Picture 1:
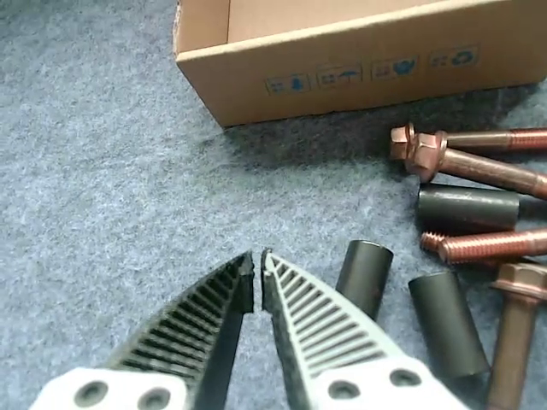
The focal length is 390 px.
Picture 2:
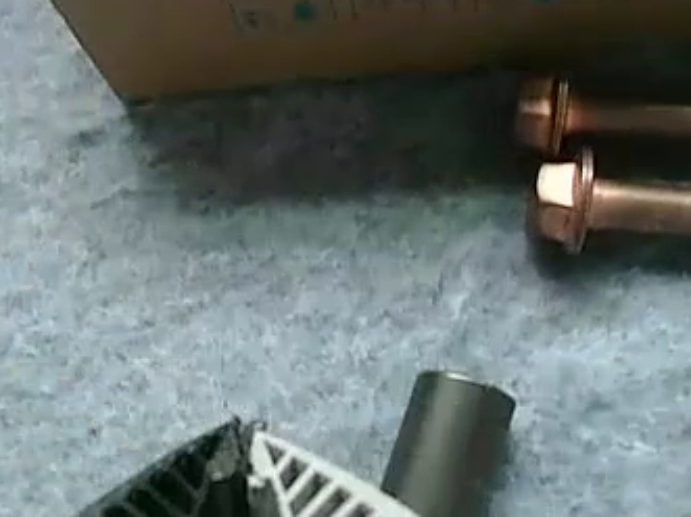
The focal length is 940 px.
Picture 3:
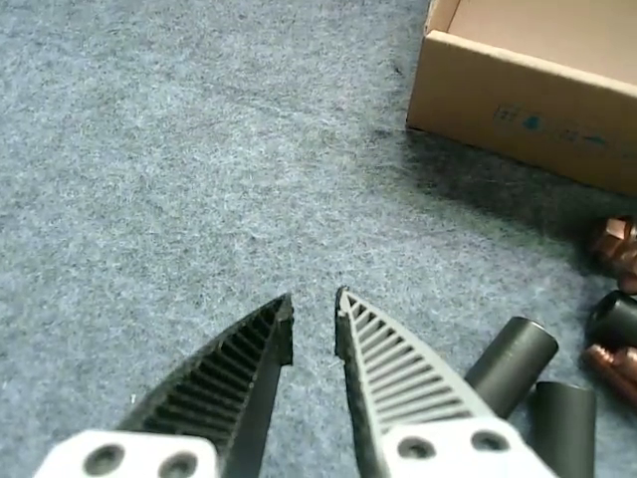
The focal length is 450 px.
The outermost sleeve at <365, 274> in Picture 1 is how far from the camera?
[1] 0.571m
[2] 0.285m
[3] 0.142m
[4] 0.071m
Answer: 3
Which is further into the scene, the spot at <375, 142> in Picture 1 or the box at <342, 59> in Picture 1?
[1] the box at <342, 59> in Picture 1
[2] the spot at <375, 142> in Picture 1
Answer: 2
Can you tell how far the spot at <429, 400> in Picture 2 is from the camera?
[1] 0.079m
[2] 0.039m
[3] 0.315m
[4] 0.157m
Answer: 4
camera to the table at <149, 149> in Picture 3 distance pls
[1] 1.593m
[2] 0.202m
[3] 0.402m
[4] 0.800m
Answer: 2
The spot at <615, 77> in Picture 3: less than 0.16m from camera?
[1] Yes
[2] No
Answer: 2
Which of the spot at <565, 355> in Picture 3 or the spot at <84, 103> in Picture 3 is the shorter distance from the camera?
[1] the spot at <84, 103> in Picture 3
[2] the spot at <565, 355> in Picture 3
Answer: 2
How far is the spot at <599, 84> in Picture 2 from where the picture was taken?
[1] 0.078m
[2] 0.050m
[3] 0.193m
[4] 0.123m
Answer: 3
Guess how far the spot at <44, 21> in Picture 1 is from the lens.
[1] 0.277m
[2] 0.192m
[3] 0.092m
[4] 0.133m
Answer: 1
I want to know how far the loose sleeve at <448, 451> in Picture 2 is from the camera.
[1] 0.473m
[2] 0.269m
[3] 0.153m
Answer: 3
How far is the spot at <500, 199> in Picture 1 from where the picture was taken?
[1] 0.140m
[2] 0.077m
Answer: 1
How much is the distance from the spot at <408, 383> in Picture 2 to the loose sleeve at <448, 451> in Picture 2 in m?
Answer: 0.023m
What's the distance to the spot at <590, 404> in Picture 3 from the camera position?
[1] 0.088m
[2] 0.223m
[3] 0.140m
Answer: 3
